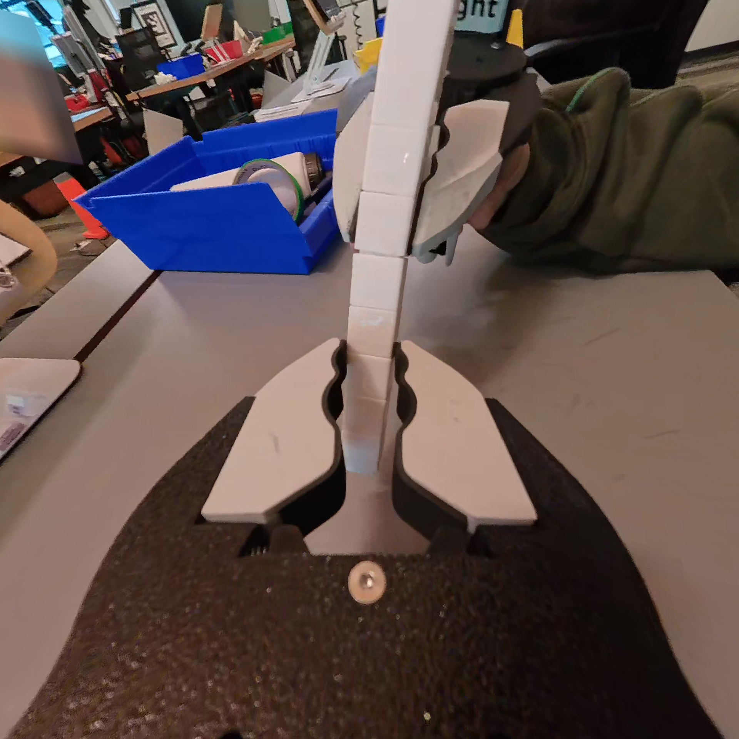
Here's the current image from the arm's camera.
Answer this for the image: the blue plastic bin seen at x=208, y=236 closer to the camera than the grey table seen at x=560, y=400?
no

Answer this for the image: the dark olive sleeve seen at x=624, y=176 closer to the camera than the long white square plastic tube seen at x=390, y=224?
no

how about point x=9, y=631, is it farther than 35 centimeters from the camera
no

